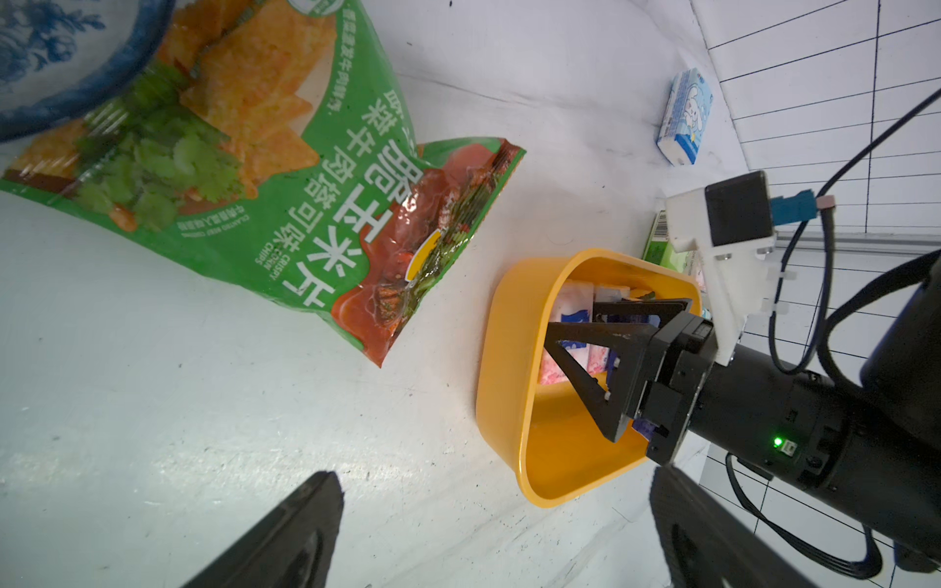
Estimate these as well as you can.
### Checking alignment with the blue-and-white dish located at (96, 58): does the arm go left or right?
Left

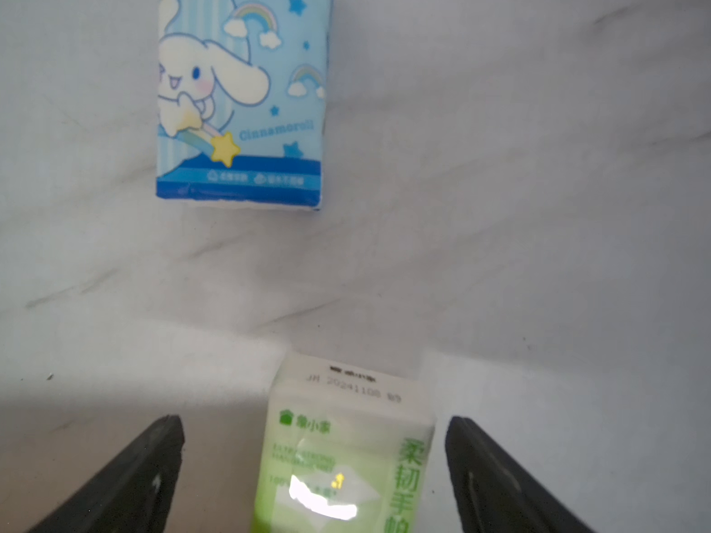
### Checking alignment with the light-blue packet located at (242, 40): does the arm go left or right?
Left

